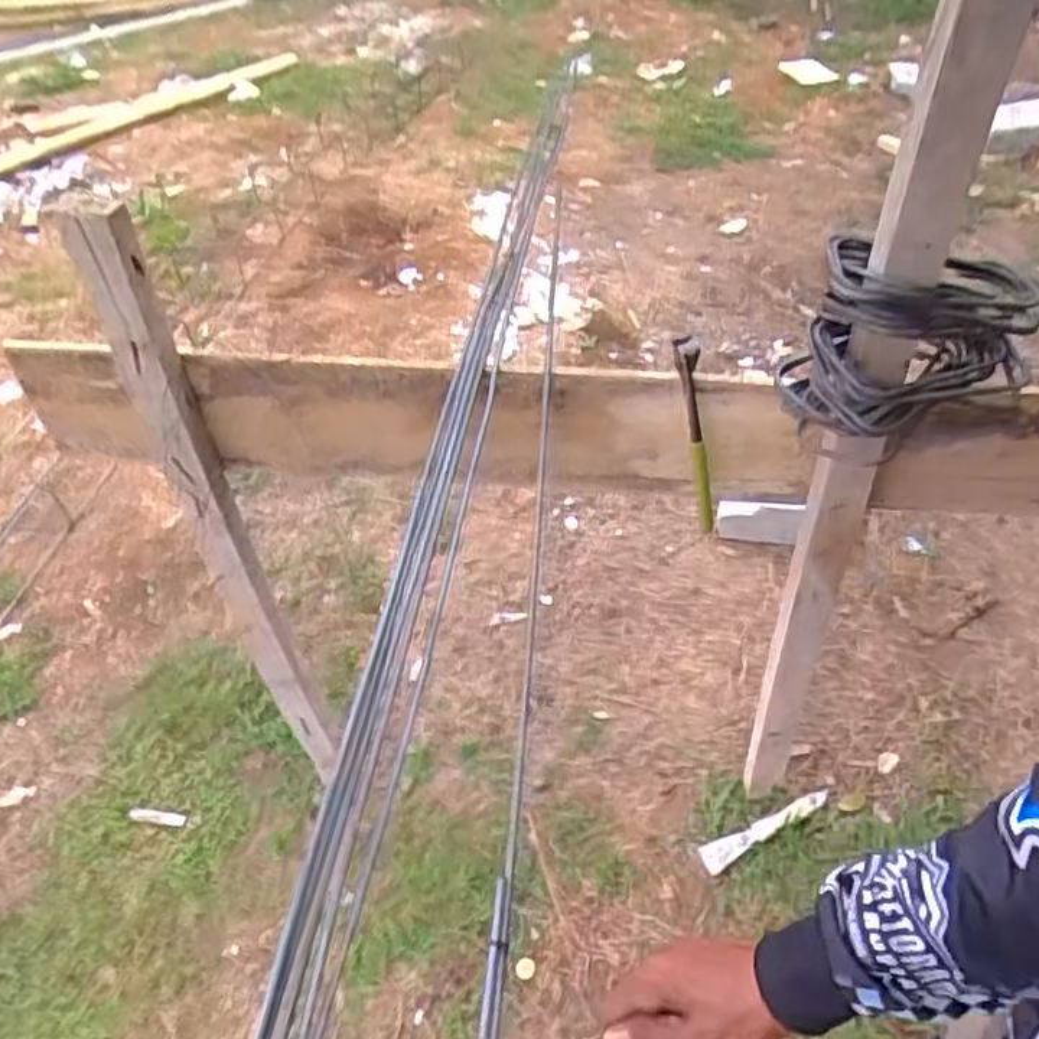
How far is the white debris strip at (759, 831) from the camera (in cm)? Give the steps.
Endpoints: (700, 862), (827, 799)
True size ≈ 22.7 cm
Size in the image = √((827 − 700)² + (862 − 799)²) = 142 px
Focal length ≈ 880 px
Distance = focal length × true size / size in the image = 880 × 22.7 / 142 = 140.7 cm
